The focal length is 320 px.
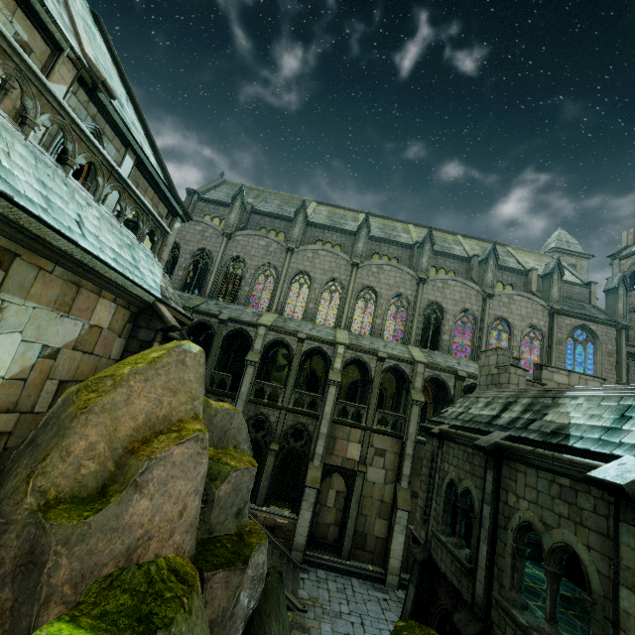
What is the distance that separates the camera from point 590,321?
28.3 metres

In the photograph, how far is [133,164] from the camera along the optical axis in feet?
37.9

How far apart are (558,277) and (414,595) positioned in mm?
29183

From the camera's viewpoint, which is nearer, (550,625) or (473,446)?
(550,625)

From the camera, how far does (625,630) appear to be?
4.69m

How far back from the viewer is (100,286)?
22.2 ft

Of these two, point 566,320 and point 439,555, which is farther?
point 566,320

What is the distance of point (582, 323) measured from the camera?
92.5ft

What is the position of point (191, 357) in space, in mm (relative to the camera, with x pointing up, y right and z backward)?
(-869, -2715, -6867)

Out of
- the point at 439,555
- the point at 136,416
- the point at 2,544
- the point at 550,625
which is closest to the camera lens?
the point at 2,544

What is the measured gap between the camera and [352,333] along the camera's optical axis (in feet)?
86.9

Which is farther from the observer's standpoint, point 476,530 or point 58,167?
point 476,530

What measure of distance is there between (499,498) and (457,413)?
4633 millimetres

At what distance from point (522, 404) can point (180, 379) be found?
9797mm

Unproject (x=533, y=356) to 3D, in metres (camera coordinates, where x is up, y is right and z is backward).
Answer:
(-4.62, 25.42, -37.41)

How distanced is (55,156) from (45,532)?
373 inches

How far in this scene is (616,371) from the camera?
2722 centimetres

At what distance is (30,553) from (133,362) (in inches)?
126

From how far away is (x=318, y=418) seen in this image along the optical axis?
22328 millimetres

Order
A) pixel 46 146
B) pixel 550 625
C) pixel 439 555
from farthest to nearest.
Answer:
pixel 439 555
pixel 46 146
pixel 550 625

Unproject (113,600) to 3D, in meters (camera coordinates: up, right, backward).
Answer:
(-2.91, -2.09, -3.26)

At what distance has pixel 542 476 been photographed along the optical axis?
279 inches

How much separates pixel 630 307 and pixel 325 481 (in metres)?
33.6
